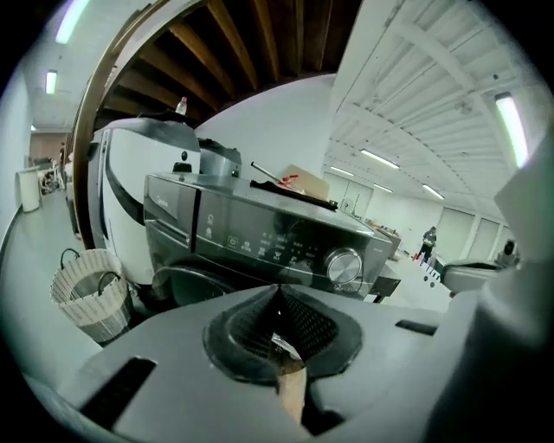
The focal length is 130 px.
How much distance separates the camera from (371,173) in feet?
13.04

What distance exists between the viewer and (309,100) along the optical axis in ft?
4.04

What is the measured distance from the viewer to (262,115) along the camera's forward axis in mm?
1317

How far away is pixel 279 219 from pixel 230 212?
0.273 ft

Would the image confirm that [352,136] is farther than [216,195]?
Yes

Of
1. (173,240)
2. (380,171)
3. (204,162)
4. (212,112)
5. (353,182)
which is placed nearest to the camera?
(173,240)

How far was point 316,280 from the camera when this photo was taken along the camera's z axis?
0.23m

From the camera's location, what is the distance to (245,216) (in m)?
0.21

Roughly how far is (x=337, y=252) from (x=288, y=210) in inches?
4.27

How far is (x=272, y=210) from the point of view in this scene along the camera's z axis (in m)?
0.21

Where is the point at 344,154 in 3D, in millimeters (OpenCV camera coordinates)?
(2186, -2182, 3722)

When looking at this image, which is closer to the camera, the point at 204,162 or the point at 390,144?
the point at 204,162

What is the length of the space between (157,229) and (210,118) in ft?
6.07

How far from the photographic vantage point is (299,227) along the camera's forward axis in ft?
0.68

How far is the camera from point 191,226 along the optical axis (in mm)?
226

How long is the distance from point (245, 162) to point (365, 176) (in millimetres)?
4815

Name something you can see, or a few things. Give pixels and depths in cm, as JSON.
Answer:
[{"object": "shiny round knob", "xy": [344, 266], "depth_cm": 19.7}]

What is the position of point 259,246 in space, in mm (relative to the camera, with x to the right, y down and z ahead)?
(-32, 43, 220)
